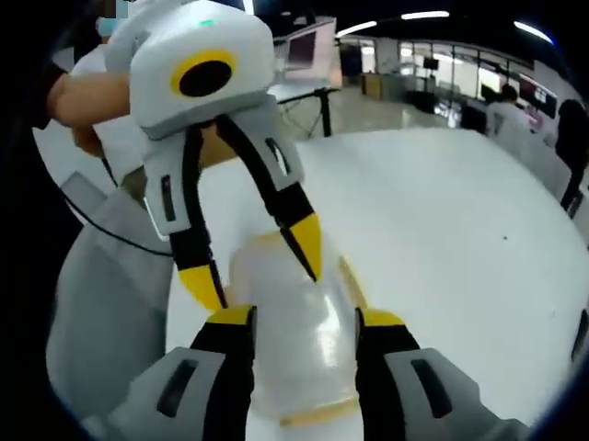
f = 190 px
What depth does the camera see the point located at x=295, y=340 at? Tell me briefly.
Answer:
184 millimetres or so.
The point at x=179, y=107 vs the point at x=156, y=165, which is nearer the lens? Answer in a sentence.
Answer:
I'd say the point at x=179, y=107.
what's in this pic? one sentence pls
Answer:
A wrist-camera view of two grippers with yellow-tipped fingers around a pale, shiny object on a white table in an office-like room.
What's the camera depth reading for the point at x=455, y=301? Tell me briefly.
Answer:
Close to 174 millimetres.
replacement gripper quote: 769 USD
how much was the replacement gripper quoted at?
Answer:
769 USD
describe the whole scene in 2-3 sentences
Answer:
A fisheye view looks past a pair of gripper fingers at a white table, with a second white gripper reaching in from the upper left near someone's arm. A whitish, glossy object with yellowish edges lies between them. Behind is a large indoor space with ceiling lights, big windows, desks and a few people.
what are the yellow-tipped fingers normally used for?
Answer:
gripping and picking up objects
